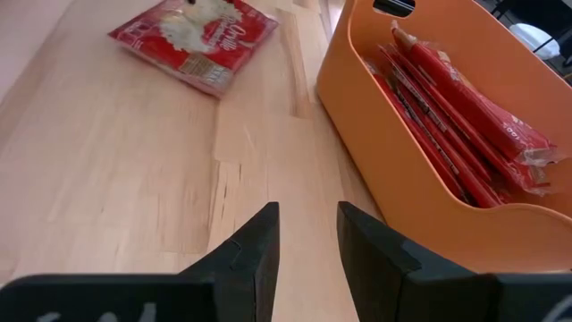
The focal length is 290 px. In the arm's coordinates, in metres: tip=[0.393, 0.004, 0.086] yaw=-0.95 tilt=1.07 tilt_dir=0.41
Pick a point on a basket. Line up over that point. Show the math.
Basket: pixel (511, 237)
Spot straight below the gripper: (246, 282)
Error right in the picture ≈ 0.124 m
Error up in the picture ≈ 0.013 m
Picture right, in the arm's axes = (cos(yaw), sin(yaw)) = (cos(-0.95), sin(-0.95)) = (0.582, -0.813)
Picture up, in the arm's axes = (-sin(yaw), cos(yaw)) = (0.813, 0.582)
Move = error right × picture right + error up × picture up = 0.124 × (0.582, -0.813) + 0.013 × (0.813, 0.582) = (0.083, -0.093) m
New position = tip + move = (0.393, 0.004) + (0.083, -0.093) = (0.476, -0.089) m
Length of the move = √(0.083² + (-0.093)²) = 0.125 m
Lined up to begin with (within 0.02 m)? 0.125 ≥ 0.02, so no
